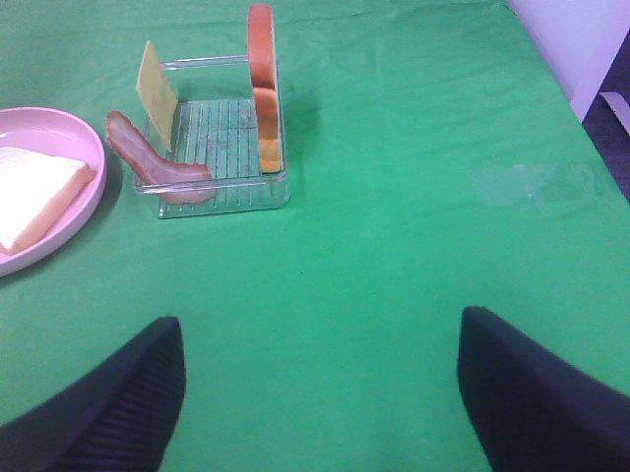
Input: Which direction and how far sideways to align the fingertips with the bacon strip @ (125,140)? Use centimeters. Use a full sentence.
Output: With respect to the gripper tips, the lateral displacement of the bacon strip @ (125,140) is 15.3 centimeters left.
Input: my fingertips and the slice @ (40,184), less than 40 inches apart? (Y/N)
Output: Y.
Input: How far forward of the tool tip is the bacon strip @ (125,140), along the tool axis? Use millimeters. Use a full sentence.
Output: To be level with the bacon strip @ (125,140), the gripper must still advance 315 millimeters.
